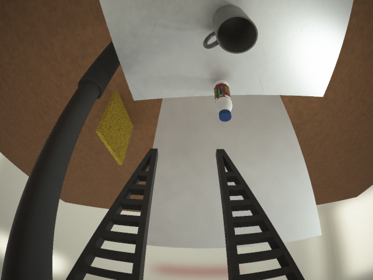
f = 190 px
How much depth separates point (43, 87) from point (93, 150)? -> 861 millimetres.
Give me the depth of the bottle near (223, 99). -> 461 millimetres.
What's the range from the camera to the mug near (232, 30)? -> 391 millimetres.
Is it point (33, 8) or point (162, 178) that's farther from the camera? -> Point (33, 8).
